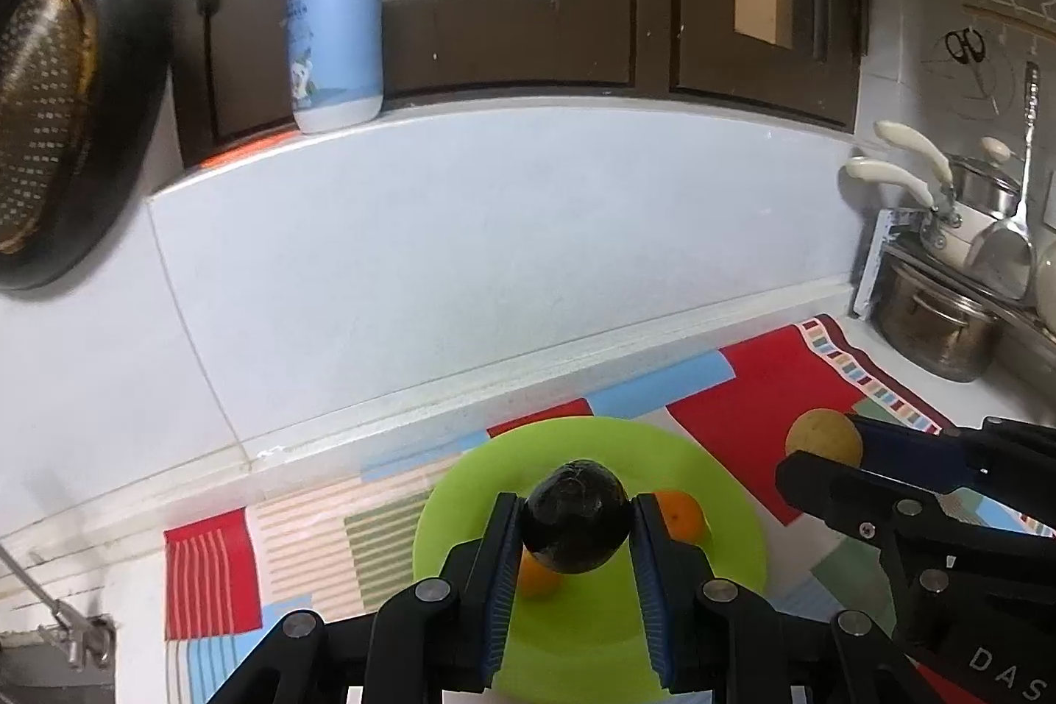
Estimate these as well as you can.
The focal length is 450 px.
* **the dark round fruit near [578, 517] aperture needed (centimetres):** 2.8
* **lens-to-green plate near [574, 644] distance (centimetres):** 22.2
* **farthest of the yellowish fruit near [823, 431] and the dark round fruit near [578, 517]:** yellowish fruit
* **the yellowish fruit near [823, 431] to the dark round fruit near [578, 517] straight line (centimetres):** 8.4
